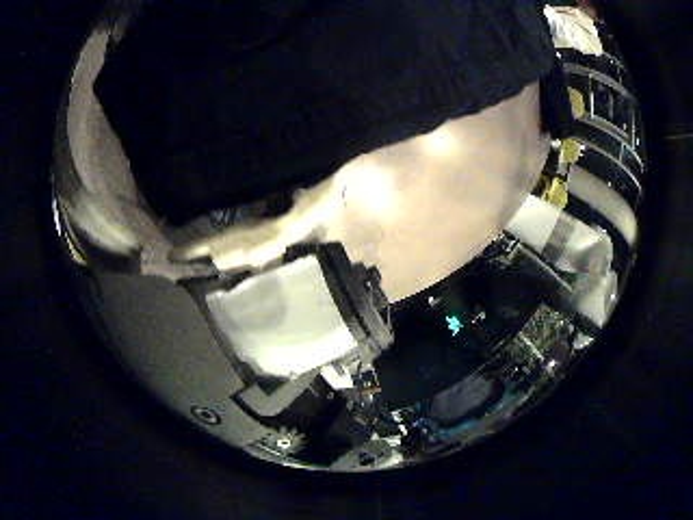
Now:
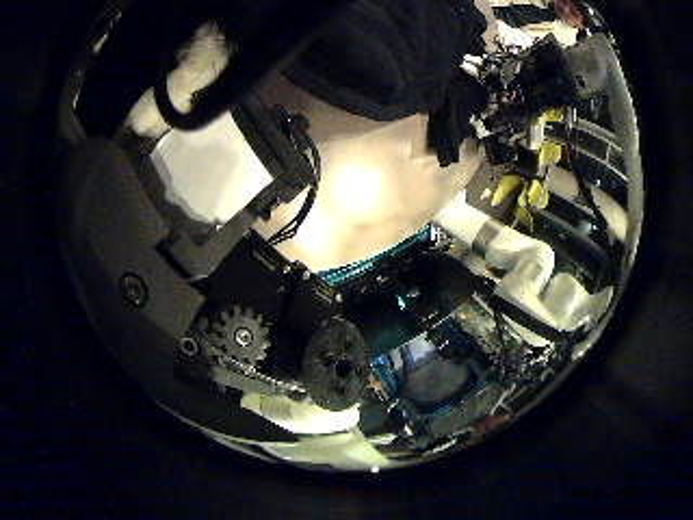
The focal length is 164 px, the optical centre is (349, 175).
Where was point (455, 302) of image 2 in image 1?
[522, 319]
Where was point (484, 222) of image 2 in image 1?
[557, 218]
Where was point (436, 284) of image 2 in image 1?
[496, 302]
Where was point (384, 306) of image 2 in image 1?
[432, 336]
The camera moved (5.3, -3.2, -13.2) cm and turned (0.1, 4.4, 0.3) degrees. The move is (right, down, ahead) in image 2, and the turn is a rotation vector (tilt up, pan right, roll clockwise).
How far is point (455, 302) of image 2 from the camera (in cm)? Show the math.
In image 1: (522, 319)
Lens distortion: too large to triangulate
Estimated depth ≈ 26.8 cm
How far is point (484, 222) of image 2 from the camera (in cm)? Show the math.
In image 1: (557, 218)
Lens distortion: too large to triangulate
Estimated depth ≈ 30.1 cm
